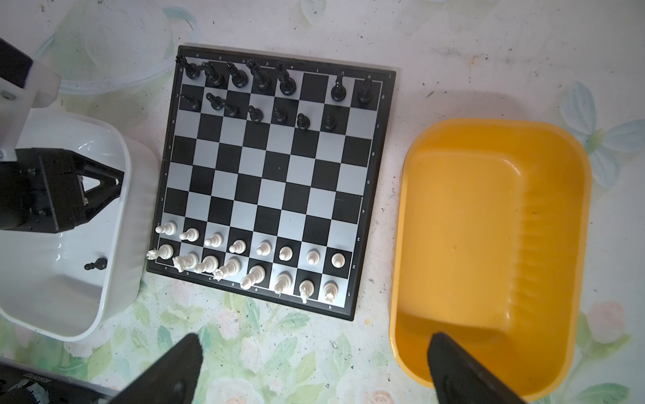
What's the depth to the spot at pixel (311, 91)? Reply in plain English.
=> The spot at pixel (311, 91) appears at a camera distance of 293 mm.
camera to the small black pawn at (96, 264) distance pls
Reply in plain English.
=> Along the camera's viewing axis, the small black pawn at (96, 264) is 313 mm out.
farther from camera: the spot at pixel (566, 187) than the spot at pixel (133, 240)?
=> No.
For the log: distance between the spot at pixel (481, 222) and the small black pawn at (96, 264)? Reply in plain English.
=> Taking depth into account, the spot at pixel (481, 222) and the small black pawn at (96, 264) are 507 mm apart.
